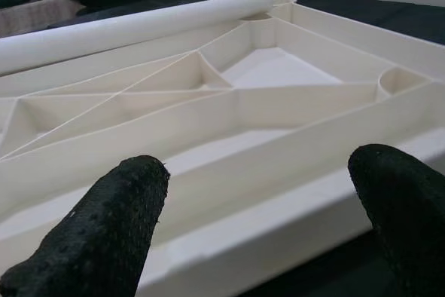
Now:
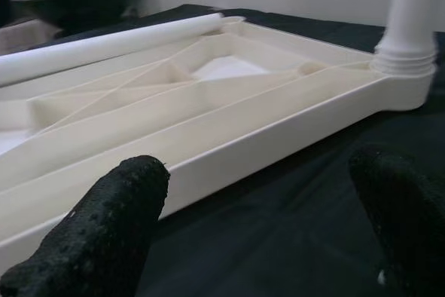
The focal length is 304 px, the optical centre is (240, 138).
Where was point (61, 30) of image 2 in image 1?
[84, 7]
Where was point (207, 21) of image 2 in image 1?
[252, 1]
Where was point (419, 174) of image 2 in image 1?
on the gripper
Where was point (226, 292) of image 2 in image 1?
out of view
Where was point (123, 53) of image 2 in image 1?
[141, 40]
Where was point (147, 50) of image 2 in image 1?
[171, 37]
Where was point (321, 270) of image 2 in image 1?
out of view
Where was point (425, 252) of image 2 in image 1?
on the gripper
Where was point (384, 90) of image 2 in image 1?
out of view
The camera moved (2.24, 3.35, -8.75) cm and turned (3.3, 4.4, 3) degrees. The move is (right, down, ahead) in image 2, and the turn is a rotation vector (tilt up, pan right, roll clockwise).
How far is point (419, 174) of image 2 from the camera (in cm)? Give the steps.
Same point in image 1: it moves with the camera, so can't triangulate
Depth by eye ~ 7.2 cm
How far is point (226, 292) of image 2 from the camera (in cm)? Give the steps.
Same point in image 1: out of view, so can't triangulate
Depth by eye ~ 15.9 cm
